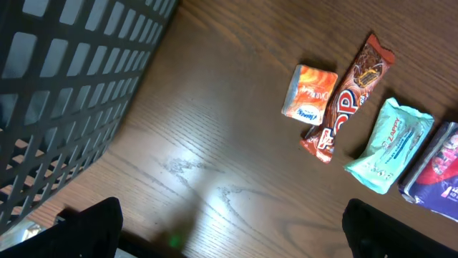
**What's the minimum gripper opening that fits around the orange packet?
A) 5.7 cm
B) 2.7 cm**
A

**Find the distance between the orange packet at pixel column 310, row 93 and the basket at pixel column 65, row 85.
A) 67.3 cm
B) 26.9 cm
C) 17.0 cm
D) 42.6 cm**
B

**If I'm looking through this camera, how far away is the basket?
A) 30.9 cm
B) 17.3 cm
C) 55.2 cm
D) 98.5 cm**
B

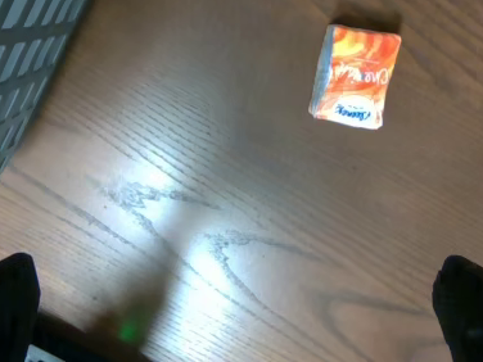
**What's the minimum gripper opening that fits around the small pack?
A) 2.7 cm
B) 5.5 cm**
B

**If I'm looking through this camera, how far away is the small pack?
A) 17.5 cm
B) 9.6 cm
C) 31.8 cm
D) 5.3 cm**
C

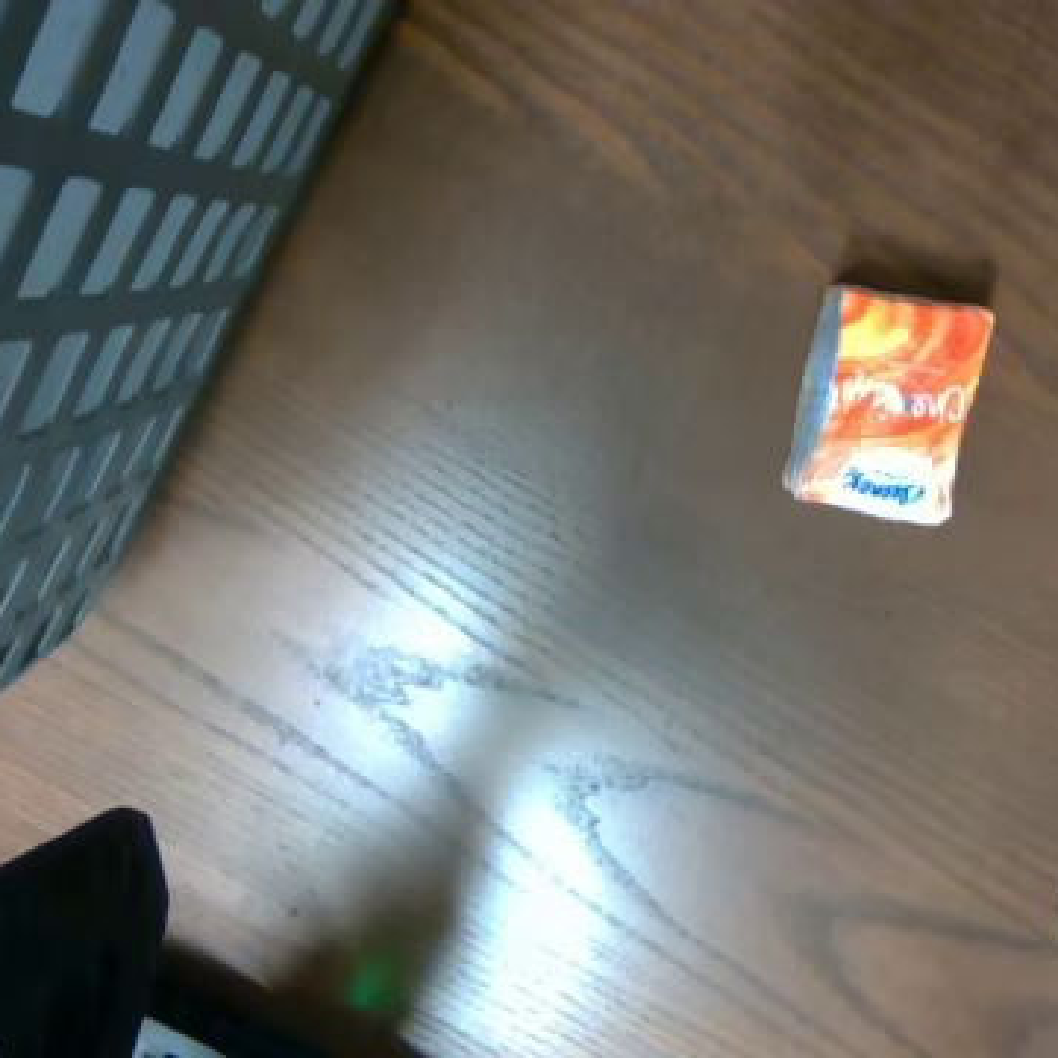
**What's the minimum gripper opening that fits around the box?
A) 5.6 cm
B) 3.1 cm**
A

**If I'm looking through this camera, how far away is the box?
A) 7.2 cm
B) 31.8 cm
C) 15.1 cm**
B

